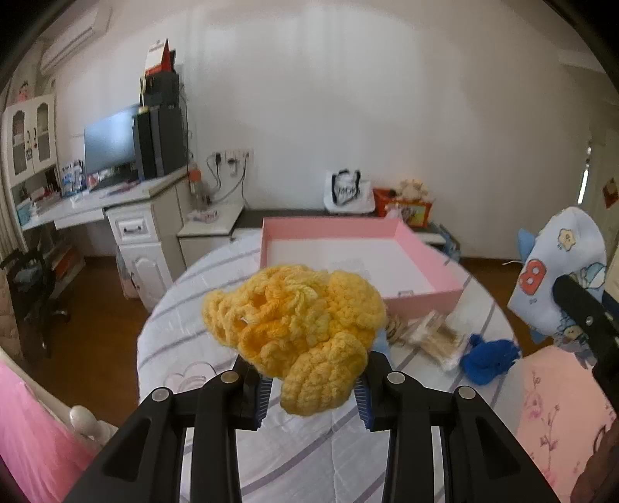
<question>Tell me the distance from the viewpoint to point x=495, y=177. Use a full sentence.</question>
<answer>The distance between the camera and point x=495, y=177 comes out to 1.70 metres.</answer>
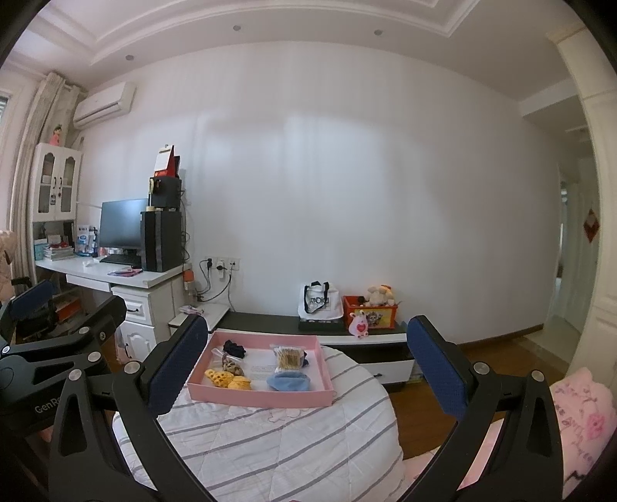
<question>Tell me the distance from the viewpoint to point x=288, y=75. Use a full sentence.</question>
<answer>The distance between the camera and point x=288, y=75 comes out to 1.49 metres.</answer>
